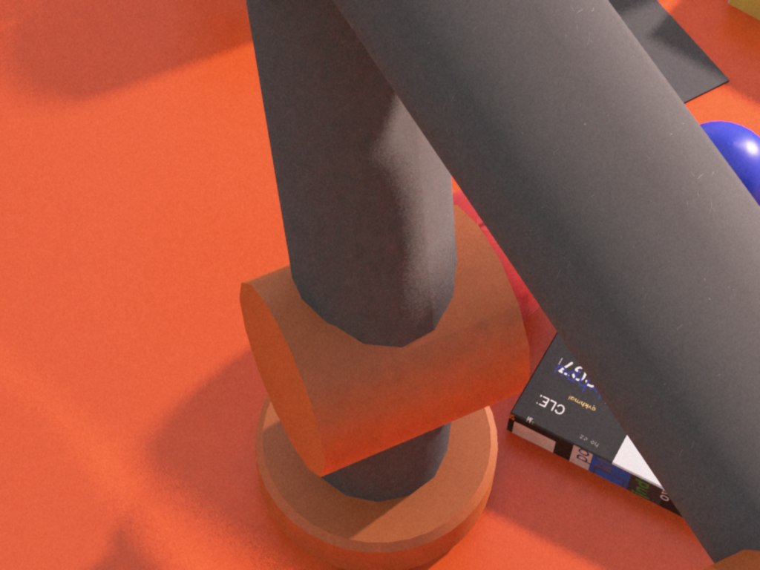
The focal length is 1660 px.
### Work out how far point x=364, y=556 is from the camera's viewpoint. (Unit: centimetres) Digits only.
87

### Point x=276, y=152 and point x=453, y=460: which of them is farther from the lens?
point x=453, y=460

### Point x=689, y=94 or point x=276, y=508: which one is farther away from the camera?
point x=689, y=94

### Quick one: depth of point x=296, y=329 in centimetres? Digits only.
75

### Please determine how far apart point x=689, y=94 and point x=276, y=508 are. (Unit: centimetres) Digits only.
40

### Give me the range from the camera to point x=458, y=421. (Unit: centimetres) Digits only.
90

